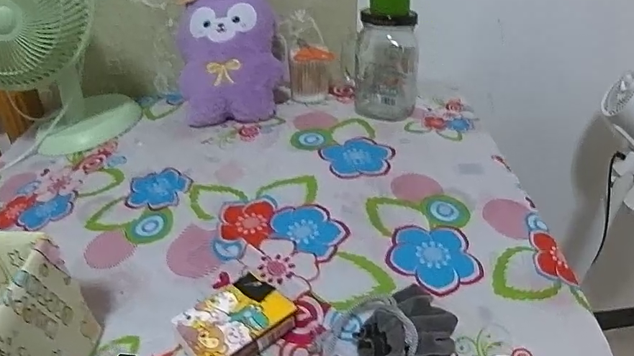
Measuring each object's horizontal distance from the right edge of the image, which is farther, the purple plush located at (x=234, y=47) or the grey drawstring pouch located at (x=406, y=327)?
the purple plush
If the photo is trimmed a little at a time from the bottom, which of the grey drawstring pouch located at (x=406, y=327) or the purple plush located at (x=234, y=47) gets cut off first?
the grey drawstring pouch
